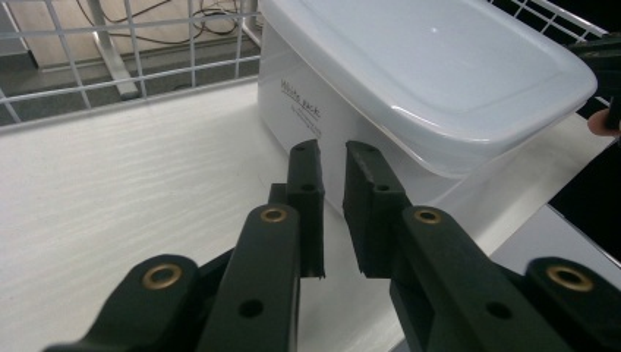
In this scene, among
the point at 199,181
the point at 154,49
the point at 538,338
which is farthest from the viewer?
the point at 154,49

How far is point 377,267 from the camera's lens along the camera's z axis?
85 mm

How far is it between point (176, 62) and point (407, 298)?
152.6 centimetres

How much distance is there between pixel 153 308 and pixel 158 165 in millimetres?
137

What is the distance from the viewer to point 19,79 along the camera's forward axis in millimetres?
1187

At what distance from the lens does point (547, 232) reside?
0.45m

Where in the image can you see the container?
[410,81]

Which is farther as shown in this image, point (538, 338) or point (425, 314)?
point (425, 314)

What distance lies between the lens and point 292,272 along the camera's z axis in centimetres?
5.6

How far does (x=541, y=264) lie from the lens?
61mm

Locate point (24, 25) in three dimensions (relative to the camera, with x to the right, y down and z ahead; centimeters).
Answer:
(-123.3, -64.8, 136.7)

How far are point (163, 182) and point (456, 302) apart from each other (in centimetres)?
15.4

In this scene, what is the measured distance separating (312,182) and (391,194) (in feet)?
0.07

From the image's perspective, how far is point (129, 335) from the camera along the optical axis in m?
0.04

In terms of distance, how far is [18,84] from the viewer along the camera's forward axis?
117.3 cm

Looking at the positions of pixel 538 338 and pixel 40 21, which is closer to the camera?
pixel 538 338

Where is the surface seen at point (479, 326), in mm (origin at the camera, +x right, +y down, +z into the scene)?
(25, 22, 46)

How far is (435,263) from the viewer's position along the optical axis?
0.06 metres
